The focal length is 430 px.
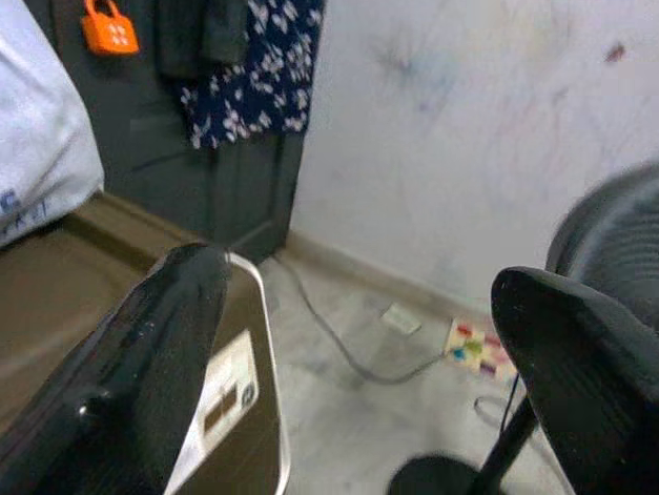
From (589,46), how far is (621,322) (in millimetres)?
1168

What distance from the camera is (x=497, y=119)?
3.668ft

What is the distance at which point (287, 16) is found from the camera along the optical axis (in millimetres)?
931

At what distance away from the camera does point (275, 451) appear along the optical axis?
33.2 cm

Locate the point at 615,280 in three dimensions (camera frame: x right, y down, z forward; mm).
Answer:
(312, 36, 462)

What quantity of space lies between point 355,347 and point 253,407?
35.98 inches

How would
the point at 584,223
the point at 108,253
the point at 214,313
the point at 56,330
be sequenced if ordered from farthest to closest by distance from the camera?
the point at 584,223 → the point at 108,253 → the point at 56,330 → the point at 214,313

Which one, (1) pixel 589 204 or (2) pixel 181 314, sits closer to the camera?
(2) pixel 181 314

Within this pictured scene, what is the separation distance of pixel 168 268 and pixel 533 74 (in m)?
1.182

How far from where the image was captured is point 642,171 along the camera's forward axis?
1.440 feet

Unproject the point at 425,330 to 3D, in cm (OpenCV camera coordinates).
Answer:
(28.9, 25.1, 129.4)

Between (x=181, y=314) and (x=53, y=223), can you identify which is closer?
(x=181, y=314)

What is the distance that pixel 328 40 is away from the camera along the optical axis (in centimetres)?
119.8

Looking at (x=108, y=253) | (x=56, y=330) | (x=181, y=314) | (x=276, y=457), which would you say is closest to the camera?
(x=181, y=314)

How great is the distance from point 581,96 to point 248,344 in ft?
3.562

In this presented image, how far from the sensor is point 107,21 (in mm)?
606

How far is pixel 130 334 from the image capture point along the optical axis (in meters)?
0.063

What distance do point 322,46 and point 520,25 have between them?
518mm

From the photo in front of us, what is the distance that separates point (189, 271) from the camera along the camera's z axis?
0.082 meters

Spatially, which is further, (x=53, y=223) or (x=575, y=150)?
(x=575, y=150)

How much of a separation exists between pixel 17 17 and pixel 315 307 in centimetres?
106.6

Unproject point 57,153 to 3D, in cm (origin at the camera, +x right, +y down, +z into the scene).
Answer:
(-16.7, -5.8, 26.5)

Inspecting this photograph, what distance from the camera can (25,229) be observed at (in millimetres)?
265
